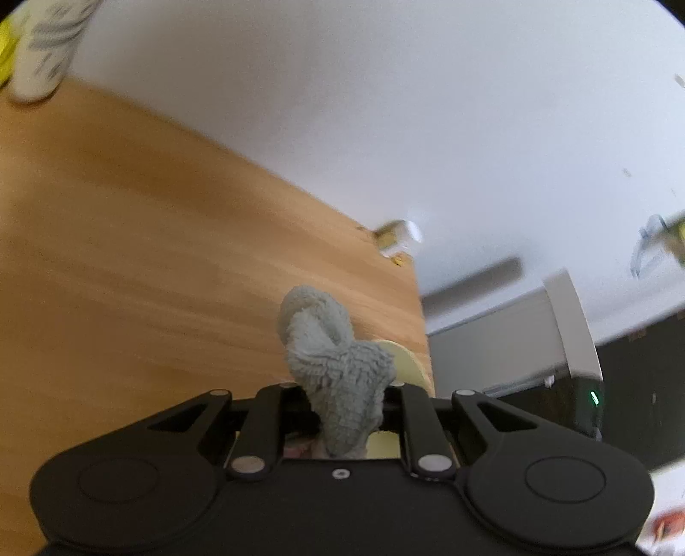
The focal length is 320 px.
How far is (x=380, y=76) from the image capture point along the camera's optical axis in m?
0.294

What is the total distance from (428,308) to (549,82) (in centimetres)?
65.8

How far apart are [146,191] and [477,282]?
726mm

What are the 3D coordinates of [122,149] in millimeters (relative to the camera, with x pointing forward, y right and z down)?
(244, -224, -143)

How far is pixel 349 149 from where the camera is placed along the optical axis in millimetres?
389

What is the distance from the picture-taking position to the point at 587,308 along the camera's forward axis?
103.1 cm

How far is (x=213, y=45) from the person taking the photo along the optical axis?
0.230 meters

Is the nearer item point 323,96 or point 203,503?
point 203,503

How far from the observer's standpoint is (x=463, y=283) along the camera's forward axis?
2.507 ft

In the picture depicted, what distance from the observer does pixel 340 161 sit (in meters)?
0.408

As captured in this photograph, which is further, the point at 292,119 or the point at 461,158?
the point at 461,158

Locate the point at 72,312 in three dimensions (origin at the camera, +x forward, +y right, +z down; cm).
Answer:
(17.6, -20.3, 1.5)

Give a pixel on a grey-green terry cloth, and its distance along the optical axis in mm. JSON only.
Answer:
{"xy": [338, 367], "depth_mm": 96}

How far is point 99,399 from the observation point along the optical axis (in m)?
0.172

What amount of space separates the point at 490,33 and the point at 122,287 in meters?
0.431

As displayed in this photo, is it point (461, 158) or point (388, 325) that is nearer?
point (461, 158)

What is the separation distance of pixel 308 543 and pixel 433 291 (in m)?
0.785

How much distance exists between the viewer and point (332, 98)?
1.038ft

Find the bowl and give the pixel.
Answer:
(410,364)
